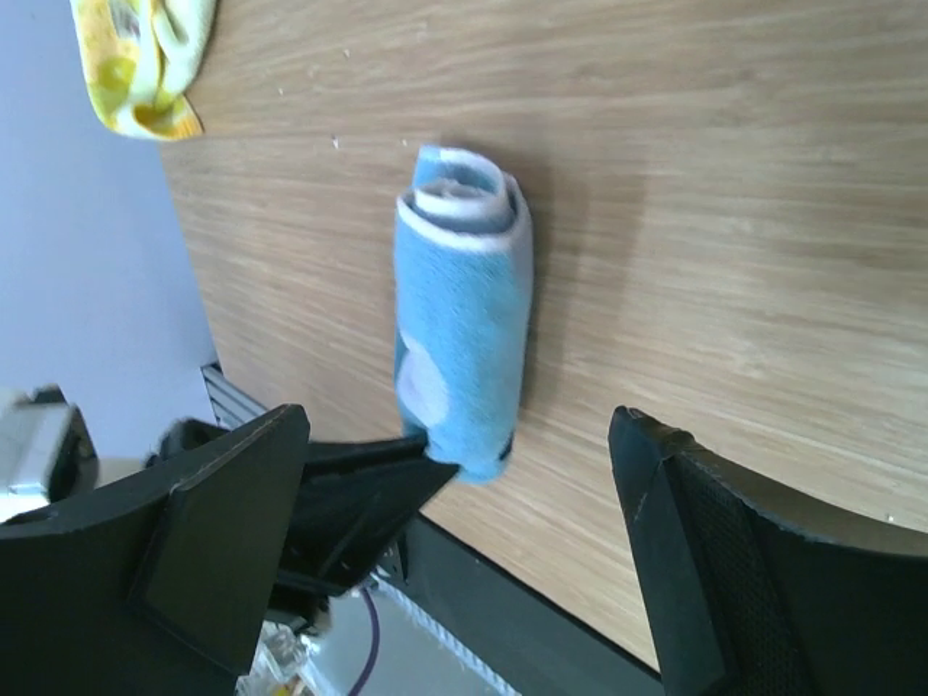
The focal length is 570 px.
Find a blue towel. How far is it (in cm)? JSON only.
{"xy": [461, 253], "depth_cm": 20.9}
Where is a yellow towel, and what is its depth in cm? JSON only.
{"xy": [142, 47], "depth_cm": 44.7}
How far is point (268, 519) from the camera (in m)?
0.122
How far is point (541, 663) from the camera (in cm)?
37.4
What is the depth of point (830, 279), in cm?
17.4
